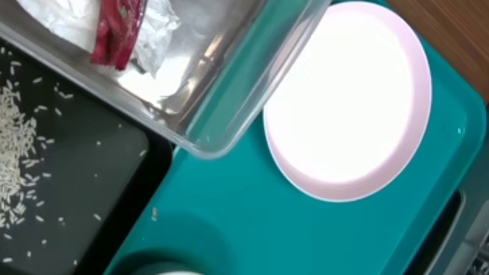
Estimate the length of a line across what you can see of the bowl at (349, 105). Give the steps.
Actual size ≈ 18.3 cm
Opposite edges: (302, 189), (407, 24)
Size in the image = √((407 - 302)² + (189 - 24)²) = 196 px
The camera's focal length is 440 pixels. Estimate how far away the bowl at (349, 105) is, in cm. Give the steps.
Depth = focal length · actual size / size in the image = 440 · 18.3 / 196 = 41.1 cm
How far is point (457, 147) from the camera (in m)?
0.49
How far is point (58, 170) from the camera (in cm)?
35.0
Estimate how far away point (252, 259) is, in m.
0.43
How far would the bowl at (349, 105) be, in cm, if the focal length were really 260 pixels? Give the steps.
Depth = focal length · actual size / size in the image = 260 · 18.3 / 196 = 24.3 cm
